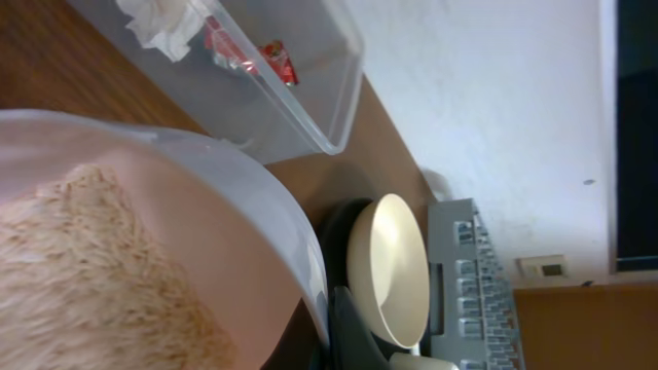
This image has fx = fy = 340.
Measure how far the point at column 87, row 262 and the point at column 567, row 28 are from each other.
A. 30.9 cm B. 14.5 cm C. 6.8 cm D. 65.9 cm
D

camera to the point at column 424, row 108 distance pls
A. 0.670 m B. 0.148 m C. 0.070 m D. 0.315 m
A

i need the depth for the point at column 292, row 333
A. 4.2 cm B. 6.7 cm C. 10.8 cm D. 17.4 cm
B

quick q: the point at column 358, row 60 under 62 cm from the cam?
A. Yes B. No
A

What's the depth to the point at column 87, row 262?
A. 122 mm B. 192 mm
A

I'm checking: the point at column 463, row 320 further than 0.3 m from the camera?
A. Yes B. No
A

